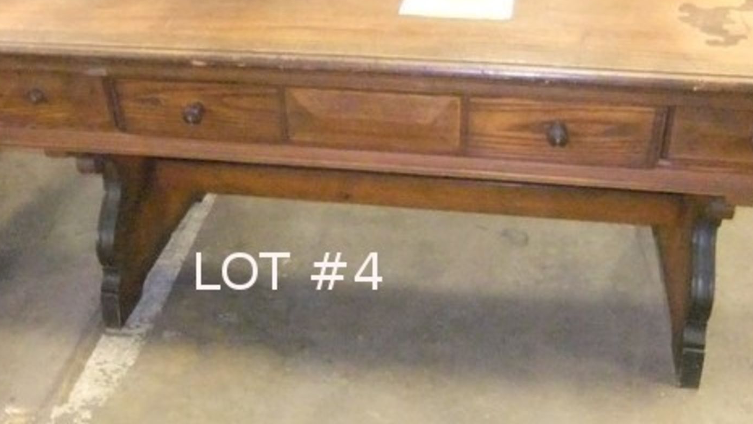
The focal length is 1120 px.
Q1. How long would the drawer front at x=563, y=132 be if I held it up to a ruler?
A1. 324 mm

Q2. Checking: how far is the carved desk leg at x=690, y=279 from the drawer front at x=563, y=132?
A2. 507 mm

